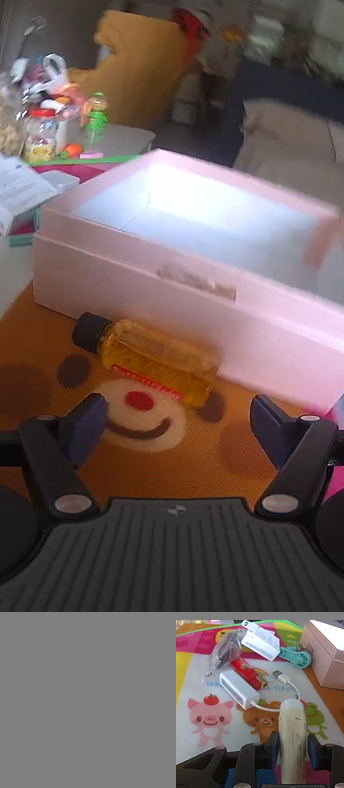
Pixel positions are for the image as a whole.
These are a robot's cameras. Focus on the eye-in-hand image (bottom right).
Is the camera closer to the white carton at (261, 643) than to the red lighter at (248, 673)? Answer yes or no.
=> no
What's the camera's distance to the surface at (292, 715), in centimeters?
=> I'd estimate 14.7 centimeters.
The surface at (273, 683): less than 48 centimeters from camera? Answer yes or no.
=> yes
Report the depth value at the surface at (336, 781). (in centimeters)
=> I'd say 6.1 centimeters.
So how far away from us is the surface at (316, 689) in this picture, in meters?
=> 0.254 meters, roughly.
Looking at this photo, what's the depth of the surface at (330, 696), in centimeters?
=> Roughly 24.7 centimeters.
